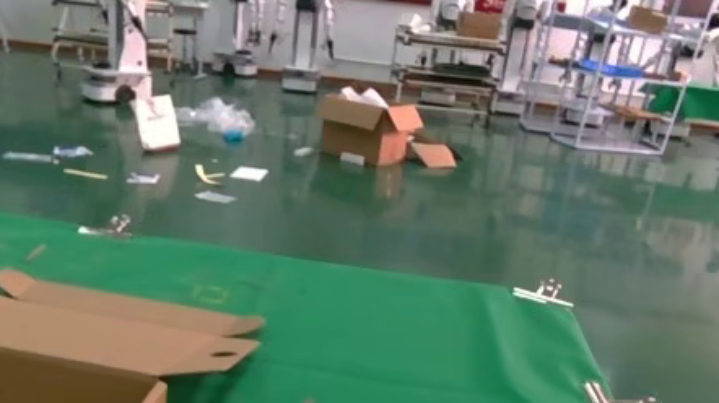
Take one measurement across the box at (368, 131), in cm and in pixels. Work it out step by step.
True span ≈ 61.9 cm
Opposite edges: (322, 126), (408, 137)
Span in the image = √((408 - 322)² + (137 - 126)²) = 87 px
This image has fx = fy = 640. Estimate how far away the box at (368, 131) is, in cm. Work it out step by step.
Depth = focal length · true span / span in the image = 640 · 61.9 / 87 = 455.4 cm
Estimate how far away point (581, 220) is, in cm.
384.5
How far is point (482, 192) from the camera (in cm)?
420.6
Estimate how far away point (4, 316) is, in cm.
60.5
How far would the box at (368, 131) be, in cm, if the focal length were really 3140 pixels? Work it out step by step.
Depth = focal length · true span / span in the image = 3140 · 61.9 / 87 = 2234.1 cm
